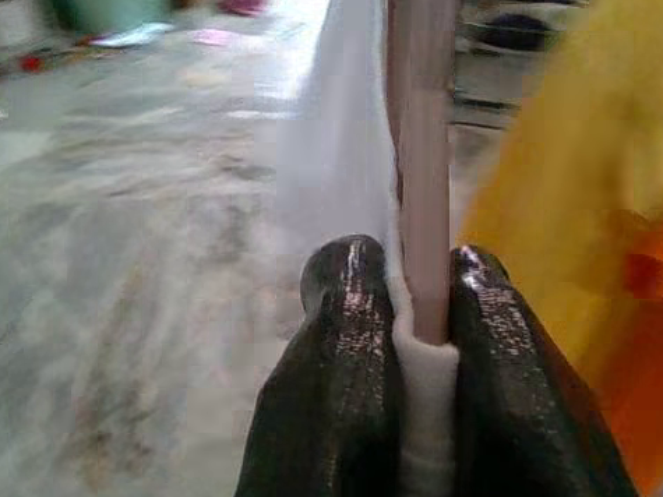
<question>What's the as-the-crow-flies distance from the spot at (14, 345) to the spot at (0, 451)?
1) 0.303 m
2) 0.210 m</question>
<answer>2)</answer>
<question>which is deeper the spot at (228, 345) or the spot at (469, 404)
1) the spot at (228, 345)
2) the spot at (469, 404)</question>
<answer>1)</answer>
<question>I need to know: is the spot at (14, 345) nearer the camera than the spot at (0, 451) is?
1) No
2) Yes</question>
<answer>1)</answer>
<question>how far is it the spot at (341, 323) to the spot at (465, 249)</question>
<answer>0.024 m</answer>
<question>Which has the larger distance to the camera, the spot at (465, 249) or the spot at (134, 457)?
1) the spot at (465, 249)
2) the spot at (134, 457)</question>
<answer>2)</answer>
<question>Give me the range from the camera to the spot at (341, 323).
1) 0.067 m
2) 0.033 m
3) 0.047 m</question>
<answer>1)</answer>
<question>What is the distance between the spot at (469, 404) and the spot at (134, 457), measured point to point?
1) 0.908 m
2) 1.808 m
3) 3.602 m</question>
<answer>1)</answer>
